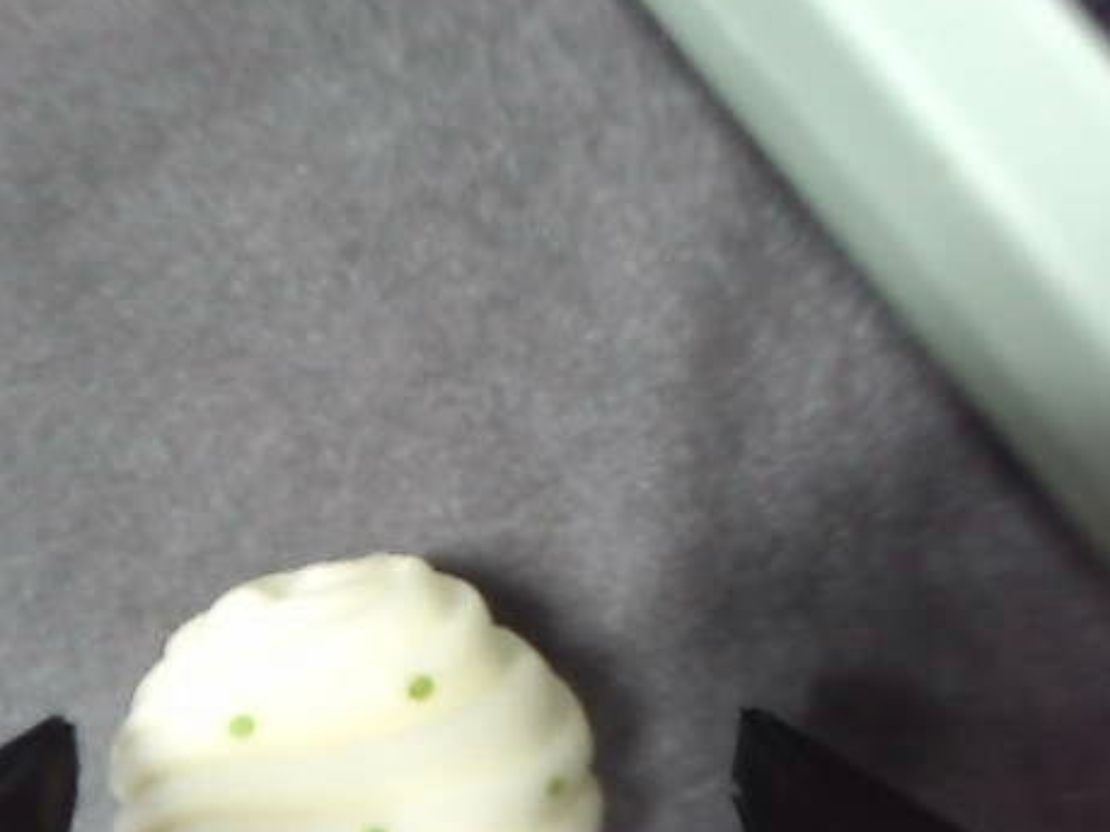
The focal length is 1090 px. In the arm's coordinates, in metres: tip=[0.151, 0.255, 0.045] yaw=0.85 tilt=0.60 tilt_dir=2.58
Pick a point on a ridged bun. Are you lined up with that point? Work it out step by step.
Ridged bun: pixel (359, 821)
Going straight down, the gripper lands at: (412, 751)
Offset right in the picture ≈ -0.005 m
Offset up in the picture ≈ -0.007 m
Picture right, in the arm's axes = (cos(yaw), sin(yaw)) = (cos(0.85), sin(0.85)) = (0.660, 0.751)
Picture up, in the arm's axes = (-sin(yaw), cos(yaw)) = (-0.751, 0.660)
Move = offset right · picture right + offset up · picture up = -0.005 · (0.660, 0.751) + (-0.007) · (-0.751, 0.660) = (0.002, -0.008) m
Goal = tip + move = (0.151, 0.255) + (0.002, -0.008) = (0.153, 0.247) m
Distance to move = √(0.002² + (-0.008)²) = 0.008 m
Lined up (within 0.02 m)? 0.008 < 0.02, so yes
